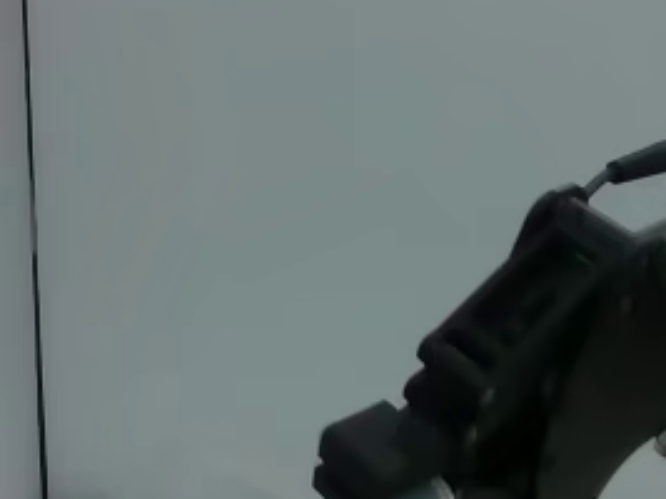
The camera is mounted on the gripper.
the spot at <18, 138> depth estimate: 88 cm
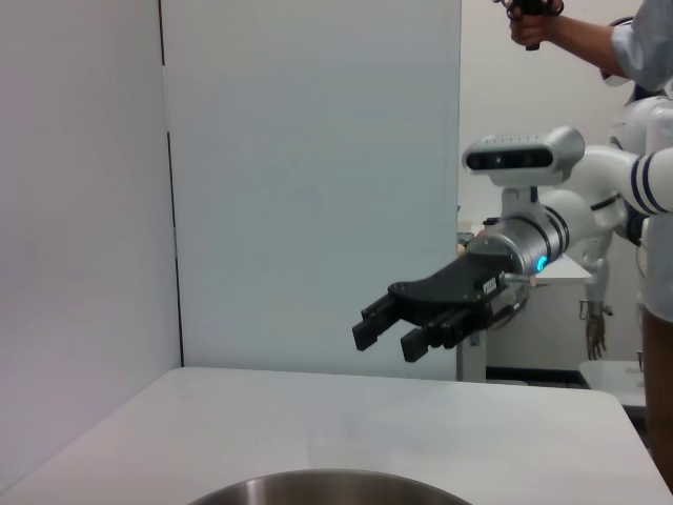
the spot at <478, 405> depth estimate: 76 cm
